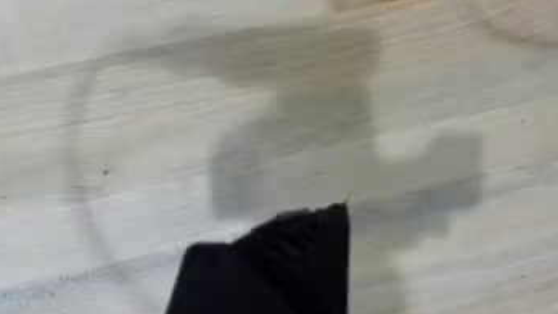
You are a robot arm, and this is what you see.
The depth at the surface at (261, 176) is 423mm.
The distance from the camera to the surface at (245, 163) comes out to 421mm.
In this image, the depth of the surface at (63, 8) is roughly 405mm.
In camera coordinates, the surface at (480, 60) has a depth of 420mm.
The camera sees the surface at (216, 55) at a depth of 412mm.
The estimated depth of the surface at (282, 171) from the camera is 423mm.
